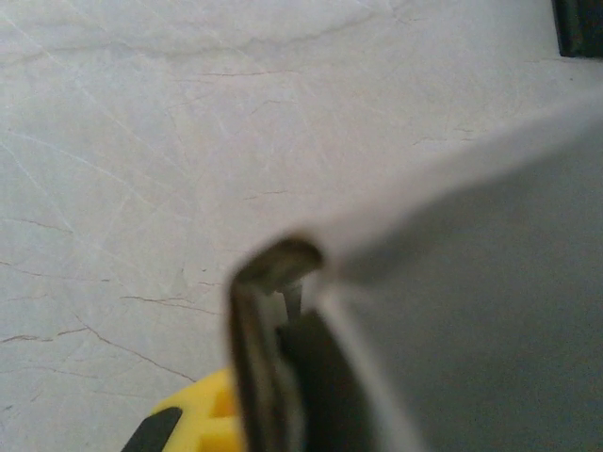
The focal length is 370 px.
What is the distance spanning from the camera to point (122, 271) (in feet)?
0.446

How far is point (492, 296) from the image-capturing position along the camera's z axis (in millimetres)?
143

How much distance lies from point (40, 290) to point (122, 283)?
2.9 cm

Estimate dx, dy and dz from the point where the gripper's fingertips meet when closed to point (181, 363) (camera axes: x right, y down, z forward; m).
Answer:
(-0.041, 0.013, 0.037)

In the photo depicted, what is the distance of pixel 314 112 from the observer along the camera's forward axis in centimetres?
16.0

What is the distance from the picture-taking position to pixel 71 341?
0.128 meters

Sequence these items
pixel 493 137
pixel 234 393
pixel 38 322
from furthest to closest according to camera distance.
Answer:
pixel 493 137 > pixel 38 322 > pixel 234 393

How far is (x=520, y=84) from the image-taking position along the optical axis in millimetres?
173

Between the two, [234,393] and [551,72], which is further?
[551,72]

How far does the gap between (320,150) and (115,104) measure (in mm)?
88

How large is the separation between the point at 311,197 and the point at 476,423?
106 mm

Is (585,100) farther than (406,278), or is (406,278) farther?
(585,100)

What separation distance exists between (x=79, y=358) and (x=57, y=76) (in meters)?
0.115

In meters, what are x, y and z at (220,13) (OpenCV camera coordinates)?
(-0.035, -0.098, 0.169)

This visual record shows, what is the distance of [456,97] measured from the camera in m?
0.168

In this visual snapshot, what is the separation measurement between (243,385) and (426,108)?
0.144 meters

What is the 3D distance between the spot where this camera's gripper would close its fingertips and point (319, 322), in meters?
0.045

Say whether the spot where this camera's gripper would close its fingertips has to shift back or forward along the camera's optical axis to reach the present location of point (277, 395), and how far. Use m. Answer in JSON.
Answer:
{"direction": "back", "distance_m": 0.024}

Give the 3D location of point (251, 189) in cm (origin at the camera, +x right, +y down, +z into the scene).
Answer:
(-1.8, -1.5, 14.9)

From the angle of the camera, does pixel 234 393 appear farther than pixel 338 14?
No

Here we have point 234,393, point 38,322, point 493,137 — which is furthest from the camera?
point 493,137

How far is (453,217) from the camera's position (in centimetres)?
15.0

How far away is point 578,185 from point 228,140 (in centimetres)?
15.1

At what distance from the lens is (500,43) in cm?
17.9

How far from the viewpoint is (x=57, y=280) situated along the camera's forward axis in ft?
0.437

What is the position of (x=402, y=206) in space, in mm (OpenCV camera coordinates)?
(44, -8, 151)

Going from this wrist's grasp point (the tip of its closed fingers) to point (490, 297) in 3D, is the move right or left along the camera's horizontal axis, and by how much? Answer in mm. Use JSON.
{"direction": "right", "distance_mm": 75}
